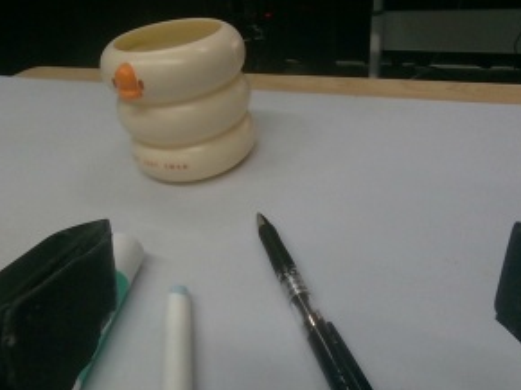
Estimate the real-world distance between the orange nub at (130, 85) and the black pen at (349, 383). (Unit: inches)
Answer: 8.3 inches
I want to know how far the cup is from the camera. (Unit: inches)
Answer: 9.6 inches
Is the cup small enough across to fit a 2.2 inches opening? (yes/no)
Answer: no
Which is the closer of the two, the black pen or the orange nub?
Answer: the black pen
